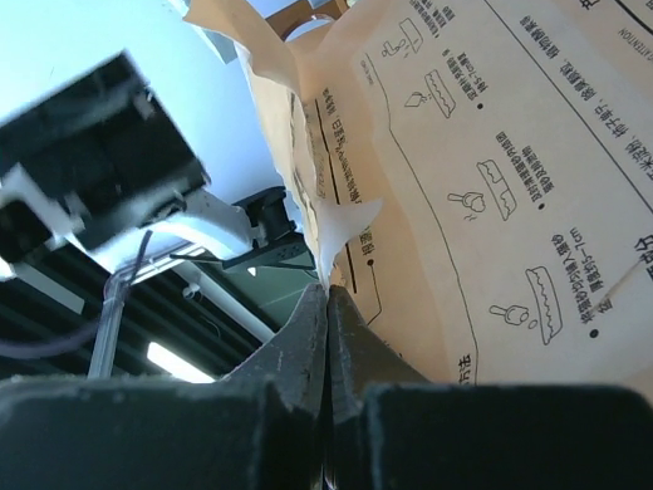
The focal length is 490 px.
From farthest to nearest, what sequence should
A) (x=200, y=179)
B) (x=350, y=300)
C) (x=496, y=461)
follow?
(x=200, y=179)
(x=350, y=300)
(x=496, y=461)

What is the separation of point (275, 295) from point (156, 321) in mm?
895

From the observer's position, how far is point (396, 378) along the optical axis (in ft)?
0.26

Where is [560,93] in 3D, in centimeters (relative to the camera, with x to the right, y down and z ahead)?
(8.1, -5.2, 16.5)

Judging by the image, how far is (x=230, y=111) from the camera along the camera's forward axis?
933 mm

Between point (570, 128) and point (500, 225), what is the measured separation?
3.9cm

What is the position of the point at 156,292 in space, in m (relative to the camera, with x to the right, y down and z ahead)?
(-0.887, 0.244, 2.588)

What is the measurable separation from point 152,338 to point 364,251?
246.6cm

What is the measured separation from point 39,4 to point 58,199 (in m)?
0.58

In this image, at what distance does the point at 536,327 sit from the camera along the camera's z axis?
0.470 ft

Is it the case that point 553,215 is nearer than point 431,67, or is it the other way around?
point 553,215

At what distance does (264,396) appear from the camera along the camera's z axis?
38mm

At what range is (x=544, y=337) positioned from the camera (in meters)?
0.14

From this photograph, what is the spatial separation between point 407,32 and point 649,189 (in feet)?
0.39

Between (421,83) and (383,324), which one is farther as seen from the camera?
(421,83)

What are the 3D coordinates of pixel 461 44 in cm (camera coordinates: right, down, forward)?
(5.4, -8.1, 19.4)

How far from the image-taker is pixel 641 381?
119 millimetres

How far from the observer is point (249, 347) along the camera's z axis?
3093 mm

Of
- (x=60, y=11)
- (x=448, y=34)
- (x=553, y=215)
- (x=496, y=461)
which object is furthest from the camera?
(x=60, y=11)

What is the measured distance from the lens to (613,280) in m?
0.13

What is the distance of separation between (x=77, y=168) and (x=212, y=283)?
2.63m

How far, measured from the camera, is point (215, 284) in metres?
2.91
